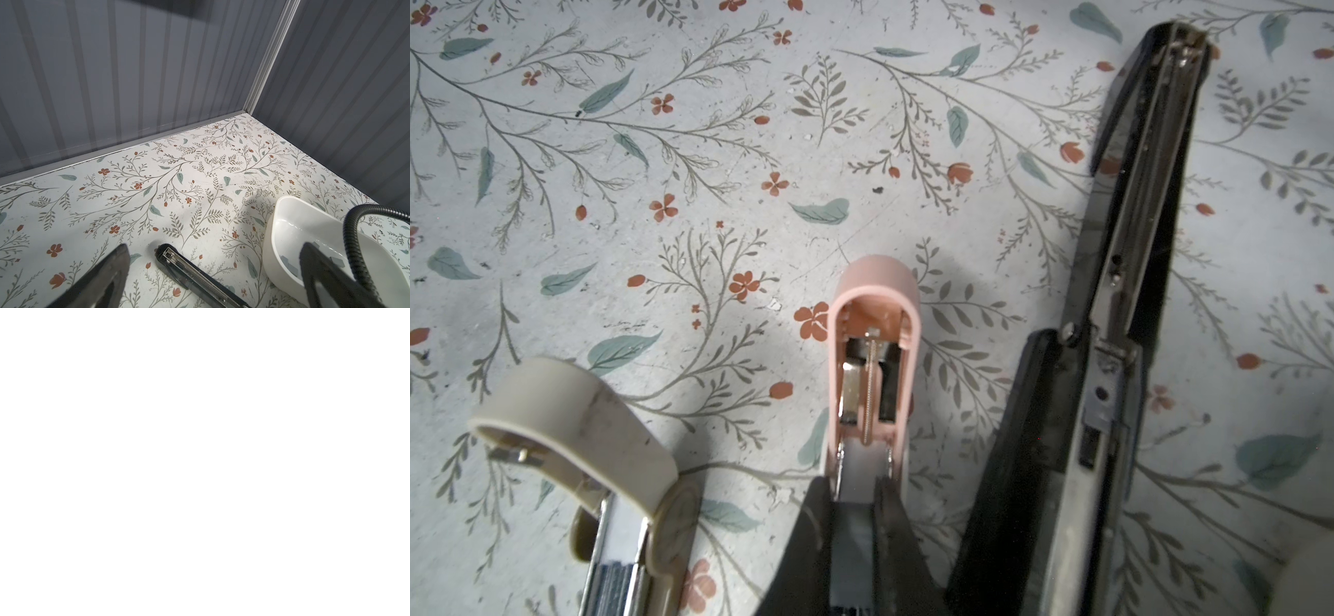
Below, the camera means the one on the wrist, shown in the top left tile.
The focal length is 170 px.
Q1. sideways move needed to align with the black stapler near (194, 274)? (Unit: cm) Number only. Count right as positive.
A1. -3

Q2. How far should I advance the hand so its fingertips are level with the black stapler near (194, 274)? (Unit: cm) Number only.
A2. 9

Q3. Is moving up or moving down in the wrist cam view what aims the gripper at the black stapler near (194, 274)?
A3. down

